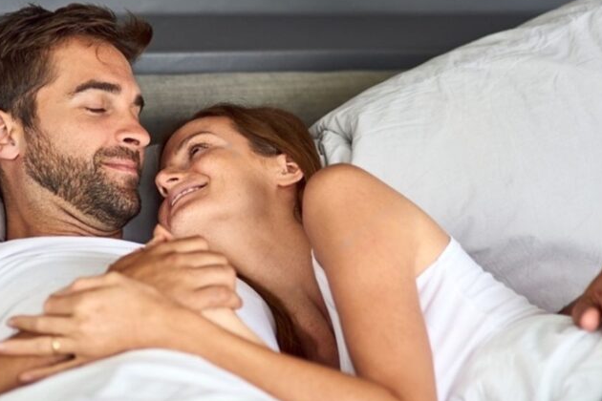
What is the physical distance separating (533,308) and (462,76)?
62 centimetres

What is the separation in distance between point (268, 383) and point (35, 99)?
2.65 feet

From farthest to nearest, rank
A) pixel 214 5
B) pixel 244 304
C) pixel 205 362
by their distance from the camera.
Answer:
pixel 214 5 > pixel 244 304 > pixel 205 362

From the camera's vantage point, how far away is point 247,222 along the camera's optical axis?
186cm

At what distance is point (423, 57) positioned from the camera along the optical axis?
8.70 feet

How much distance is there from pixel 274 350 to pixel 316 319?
0.35 meters

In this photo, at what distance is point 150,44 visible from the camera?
7.98 feet

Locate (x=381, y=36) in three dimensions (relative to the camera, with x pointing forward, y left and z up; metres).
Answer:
(2.71, -0.20, 0.40)

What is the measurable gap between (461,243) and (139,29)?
0.73 metres

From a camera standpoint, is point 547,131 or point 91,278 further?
point 547,131

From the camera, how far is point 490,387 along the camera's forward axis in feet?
4.89

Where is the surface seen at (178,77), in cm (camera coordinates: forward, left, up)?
(230, 26, 26)

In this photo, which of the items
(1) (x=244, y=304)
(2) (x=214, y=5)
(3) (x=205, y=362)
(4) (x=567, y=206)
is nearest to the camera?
(3) (x=205, y=362)

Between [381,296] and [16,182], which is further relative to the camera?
[16,182]

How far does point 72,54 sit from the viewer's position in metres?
1.98

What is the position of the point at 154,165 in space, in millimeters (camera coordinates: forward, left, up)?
(2079, 278, 66)

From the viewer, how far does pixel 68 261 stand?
1689mm

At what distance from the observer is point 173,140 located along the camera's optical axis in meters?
1.99

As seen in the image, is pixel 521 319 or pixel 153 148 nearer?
pixel 521 319

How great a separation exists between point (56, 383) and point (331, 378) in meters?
0.34

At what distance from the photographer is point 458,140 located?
204 cm

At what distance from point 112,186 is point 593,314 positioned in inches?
32.6

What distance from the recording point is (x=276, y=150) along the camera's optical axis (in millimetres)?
1965
